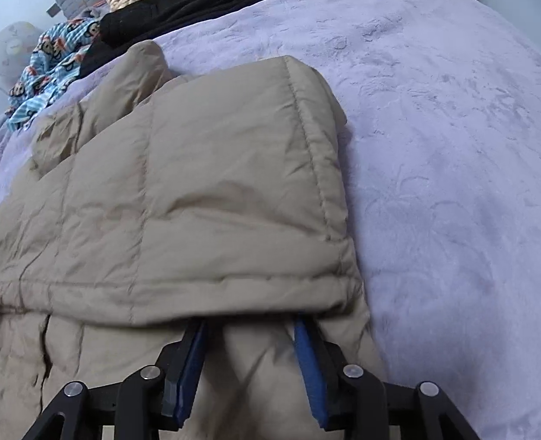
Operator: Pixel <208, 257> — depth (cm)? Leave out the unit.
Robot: 11.7
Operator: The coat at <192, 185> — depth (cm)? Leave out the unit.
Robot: 13.2
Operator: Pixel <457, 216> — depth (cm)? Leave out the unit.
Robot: 13.5
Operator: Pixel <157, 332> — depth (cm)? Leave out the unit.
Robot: 12.3
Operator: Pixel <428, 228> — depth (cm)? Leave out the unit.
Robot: 13.6
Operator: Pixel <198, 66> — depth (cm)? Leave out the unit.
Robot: 27.2
